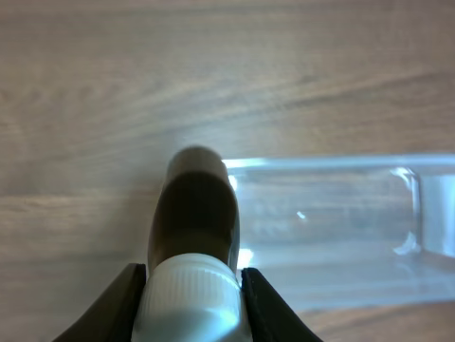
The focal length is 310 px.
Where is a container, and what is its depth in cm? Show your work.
Location: (367, 232)
Edges: (358, 157), (362, 306)
Span in pixels = √((362 − 358)² + (306 − 157)²) = 149 px
True span ≈ 18.3 cm
Depth = focal length × true span / span in pixels = 310 × 18.3 / 149 = 38.1 cm
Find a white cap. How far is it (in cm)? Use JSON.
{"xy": [192, 310], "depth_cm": 6.9}
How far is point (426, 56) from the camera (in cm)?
38.7
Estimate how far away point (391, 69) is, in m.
0.383
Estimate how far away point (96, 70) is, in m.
0.357
